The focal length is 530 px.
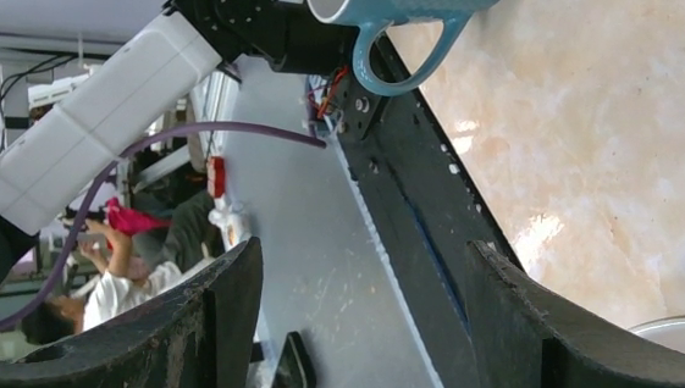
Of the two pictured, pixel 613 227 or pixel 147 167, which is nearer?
pixel 613 227

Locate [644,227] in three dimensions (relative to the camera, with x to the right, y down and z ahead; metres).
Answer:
(0.138, 0.015, 0.233)

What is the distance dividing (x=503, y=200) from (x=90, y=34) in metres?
0.663

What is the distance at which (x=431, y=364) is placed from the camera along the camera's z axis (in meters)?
0.385

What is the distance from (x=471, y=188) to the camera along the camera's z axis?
34.4 cm

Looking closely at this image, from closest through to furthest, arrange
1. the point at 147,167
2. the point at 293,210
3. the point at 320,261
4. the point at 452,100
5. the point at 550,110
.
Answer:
1. the point at 550,110
2. the point at 452,100
3. the point at 320,261
4. the point at 293,210
5. the point at 147,167

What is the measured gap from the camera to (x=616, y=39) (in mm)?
240

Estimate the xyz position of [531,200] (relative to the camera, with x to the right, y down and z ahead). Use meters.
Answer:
(0.108, 0.004, 0.295)

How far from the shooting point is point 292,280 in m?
0.649

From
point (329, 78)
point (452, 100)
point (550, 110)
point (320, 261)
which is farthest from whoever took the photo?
point (320, 261)

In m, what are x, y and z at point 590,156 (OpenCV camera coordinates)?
(0.125, -0.019, 0.257)

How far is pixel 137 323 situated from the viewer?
9.1 cm

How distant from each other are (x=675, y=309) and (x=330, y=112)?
0.349 metres

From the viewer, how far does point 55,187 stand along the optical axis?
39.8 centimetres

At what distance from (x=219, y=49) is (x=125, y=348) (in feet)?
1.233

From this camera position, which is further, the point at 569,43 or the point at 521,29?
the point at 521,29

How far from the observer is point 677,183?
0.714 feet

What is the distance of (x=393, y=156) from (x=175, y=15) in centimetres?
19.9

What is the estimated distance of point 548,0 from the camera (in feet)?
0.902

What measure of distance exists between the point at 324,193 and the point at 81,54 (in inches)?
17.26

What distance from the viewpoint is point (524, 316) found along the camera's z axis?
0.091m

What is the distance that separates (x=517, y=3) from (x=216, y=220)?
2.285 ft

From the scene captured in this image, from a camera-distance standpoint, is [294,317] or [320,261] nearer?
[320,261]
